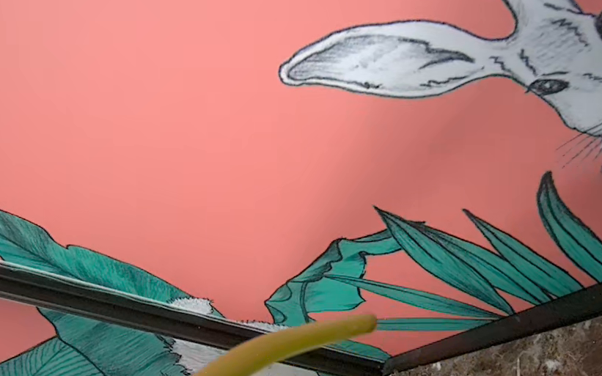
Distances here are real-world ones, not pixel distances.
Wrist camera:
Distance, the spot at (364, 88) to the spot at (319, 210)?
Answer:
Roughly 12.8 cm.
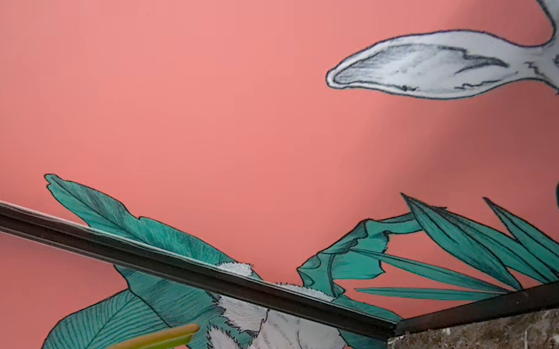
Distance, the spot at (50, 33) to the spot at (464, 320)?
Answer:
Roughly 52.6 cm.
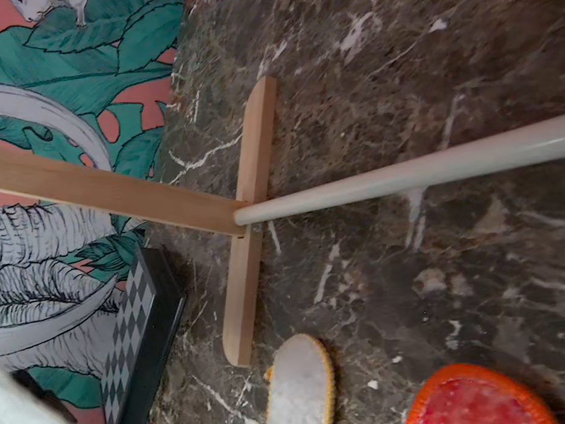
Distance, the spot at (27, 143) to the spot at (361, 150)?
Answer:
Roughly 51.4 cm.
